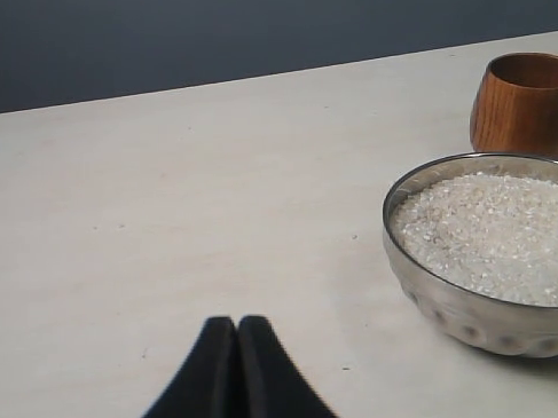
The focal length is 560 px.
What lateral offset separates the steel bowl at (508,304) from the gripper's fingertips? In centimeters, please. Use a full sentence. I need to move sideways to line up with the steel bowl at (508,304), and the move is 12.4 cm to the right.
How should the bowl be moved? Keep it level and move it slowly so the white grains inside don't spill.
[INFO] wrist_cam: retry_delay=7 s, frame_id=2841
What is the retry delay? The retry delay is 7 s.
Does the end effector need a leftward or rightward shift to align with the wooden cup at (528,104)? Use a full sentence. To line up with the wooden cup at (528,104), the gripper must shift right.
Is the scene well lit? Yes, the scene is brightly lit and easy to make out.
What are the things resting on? They are on a pale, light-coloured tabletop.
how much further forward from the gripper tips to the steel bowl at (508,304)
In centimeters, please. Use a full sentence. The approach depth from the fingertips to the steel bowl at (508,304) is about 12.5 cm.
